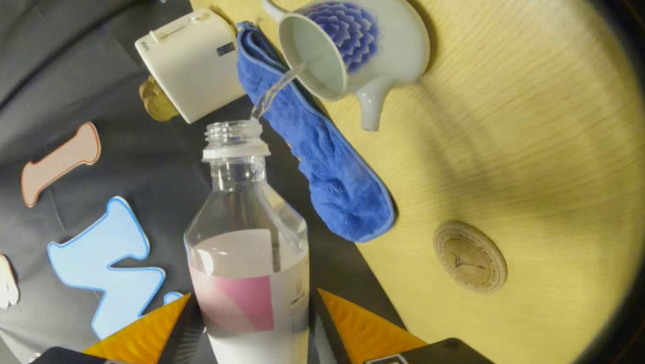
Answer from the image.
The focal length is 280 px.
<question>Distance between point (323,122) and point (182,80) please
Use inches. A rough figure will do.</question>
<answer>About 11 in.</answer>
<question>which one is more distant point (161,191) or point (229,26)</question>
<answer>Point (161,191).</answer>
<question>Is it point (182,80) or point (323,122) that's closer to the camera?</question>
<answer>Point (323,122).</answer>
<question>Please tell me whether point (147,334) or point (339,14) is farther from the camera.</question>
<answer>Point (339,14).</answer>
